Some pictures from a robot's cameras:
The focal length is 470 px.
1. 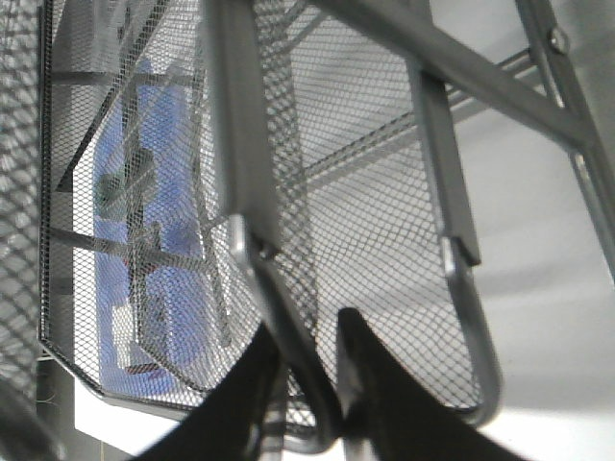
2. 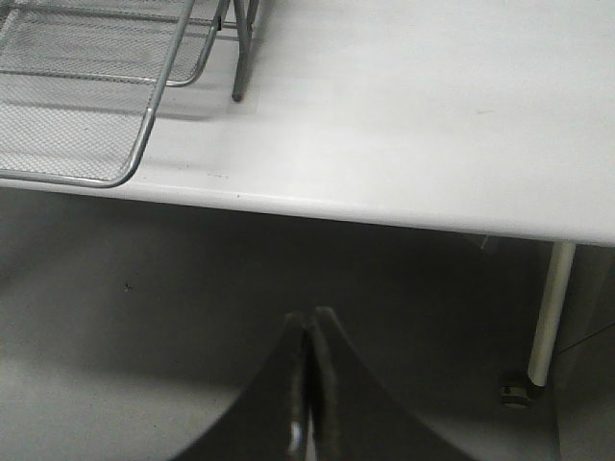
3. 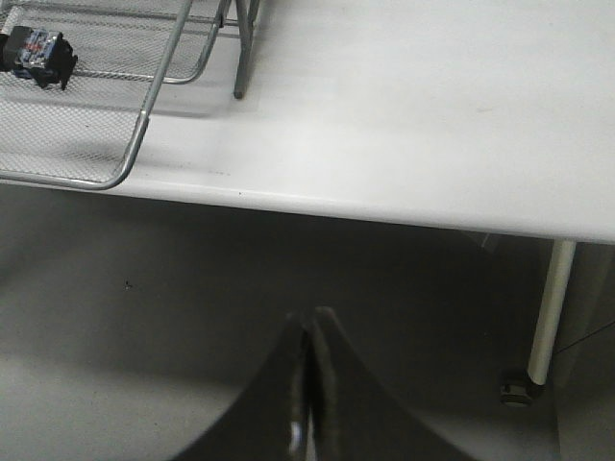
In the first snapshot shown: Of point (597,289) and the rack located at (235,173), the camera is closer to the rack located at (235,173).
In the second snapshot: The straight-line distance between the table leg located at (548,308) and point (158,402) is 31.9 inches.
